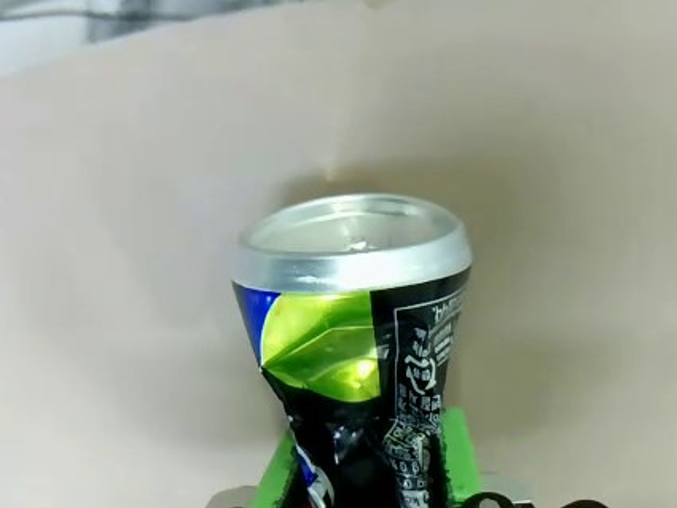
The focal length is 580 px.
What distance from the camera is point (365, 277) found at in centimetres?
9.8

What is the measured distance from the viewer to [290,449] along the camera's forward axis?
0.13 m

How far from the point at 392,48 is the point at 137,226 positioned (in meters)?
0.08

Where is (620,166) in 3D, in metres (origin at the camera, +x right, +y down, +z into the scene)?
(0.074, -0.025, 0.140)

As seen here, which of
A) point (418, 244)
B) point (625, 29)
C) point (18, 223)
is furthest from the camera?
point (18, 223)

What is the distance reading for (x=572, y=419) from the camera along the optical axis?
163 millimetres

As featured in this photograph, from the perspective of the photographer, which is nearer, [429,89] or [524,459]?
[429,89]

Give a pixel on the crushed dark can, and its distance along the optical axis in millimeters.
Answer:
[354, 384], 106 millimeters

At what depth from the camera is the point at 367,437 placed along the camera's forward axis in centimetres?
11.2

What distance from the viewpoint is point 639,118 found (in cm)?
13.6

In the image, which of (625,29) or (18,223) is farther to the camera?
(18,223)

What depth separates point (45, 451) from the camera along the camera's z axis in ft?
0.57

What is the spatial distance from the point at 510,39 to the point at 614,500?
0.500 ft

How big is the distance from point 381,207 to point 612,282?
78 mm

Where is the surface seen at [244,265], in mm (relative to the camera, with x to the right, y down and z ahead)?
(-17, 2, 107)

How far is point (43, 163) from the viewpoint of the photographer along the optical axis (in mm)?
146

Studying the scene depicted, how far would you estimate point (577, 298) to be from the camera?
152 mm

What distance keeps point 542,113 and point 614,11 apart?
35mm
